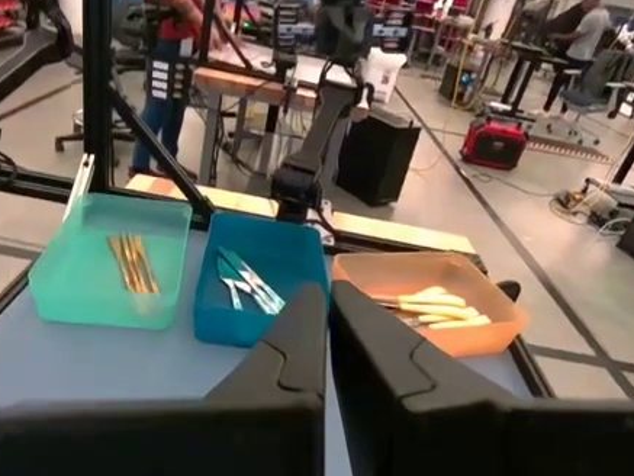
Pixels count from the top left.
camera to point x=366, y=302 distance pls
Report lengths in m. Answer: 0.093 m
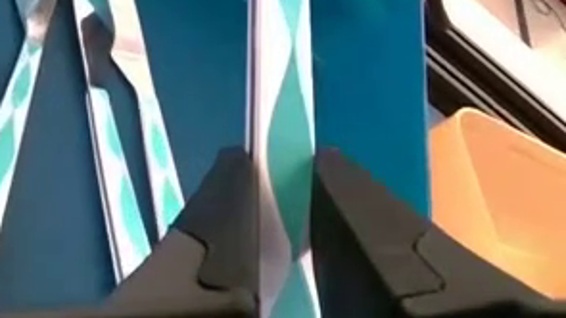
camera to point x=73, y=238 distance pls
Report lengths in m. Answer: 0.194 m
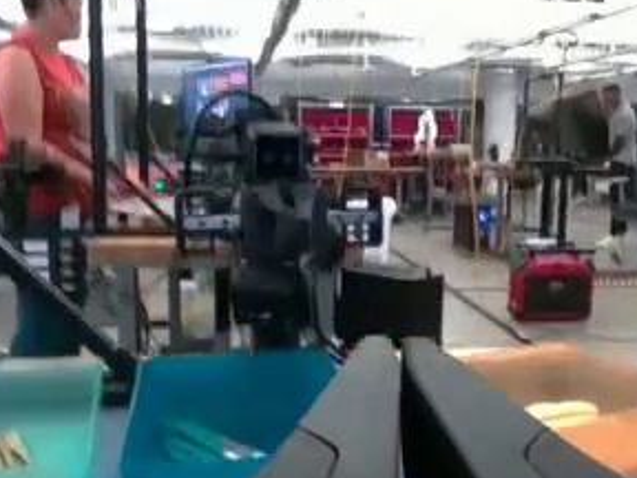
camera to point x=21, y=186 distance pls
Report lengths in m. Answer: 2.155 m
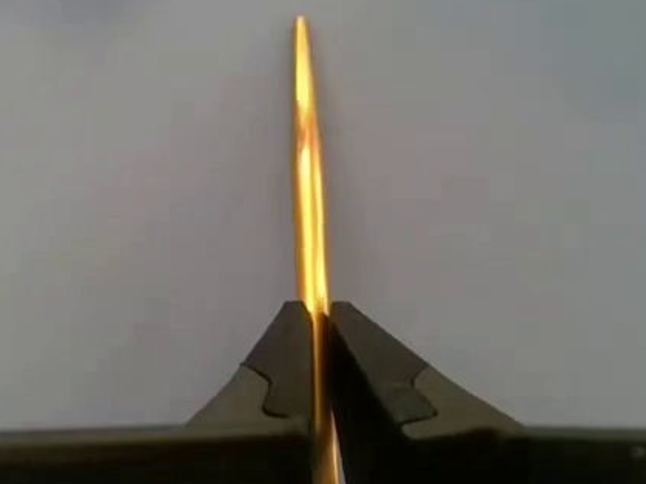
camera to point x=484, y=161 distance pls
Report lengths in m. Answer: 0.159 m
